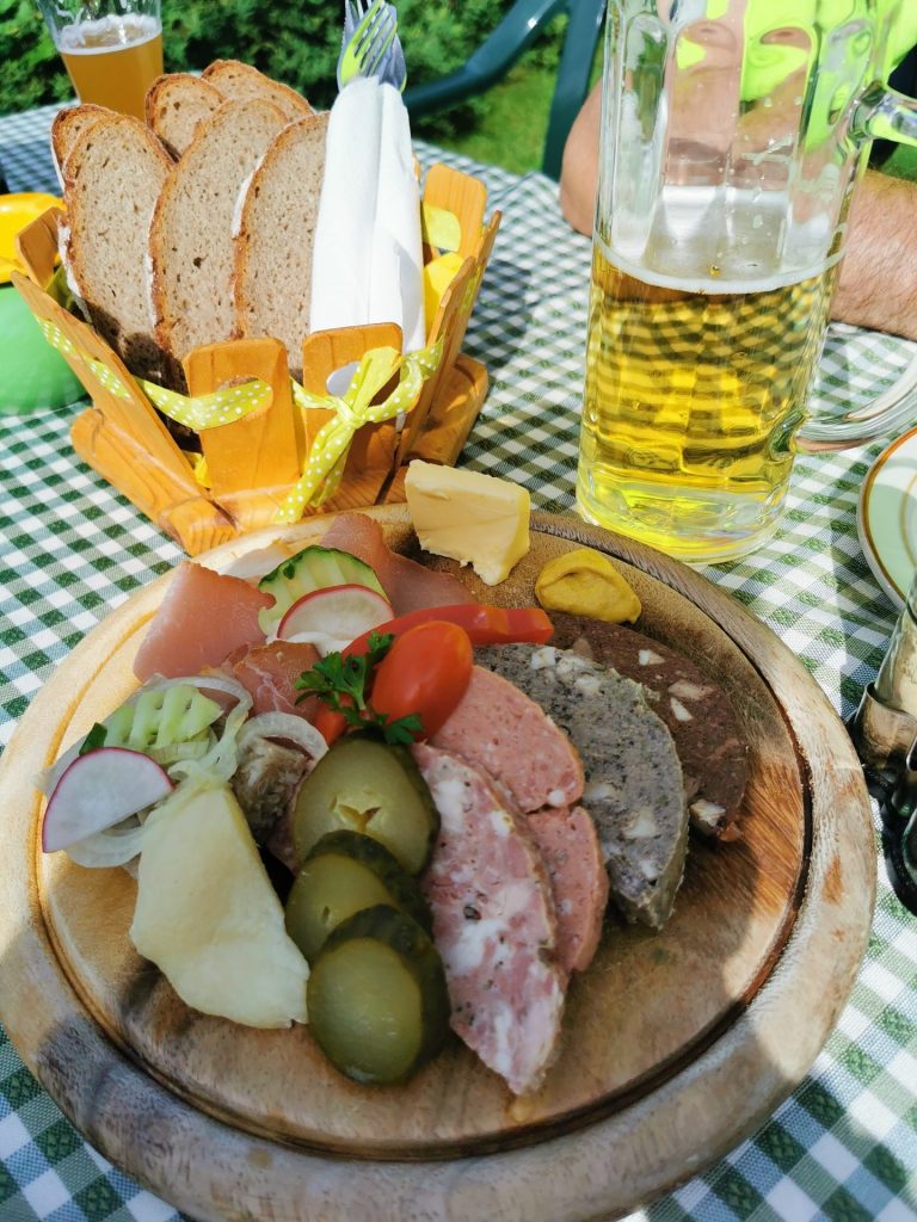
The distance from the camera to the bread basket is 684 millimetres.
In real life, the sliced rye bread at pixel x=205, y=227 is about 138 millimetres long.
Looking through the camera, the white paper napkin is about 703 millimetres away.
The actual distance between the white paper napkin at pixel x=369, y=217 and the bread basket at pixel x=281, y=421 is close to 109 millimetres.
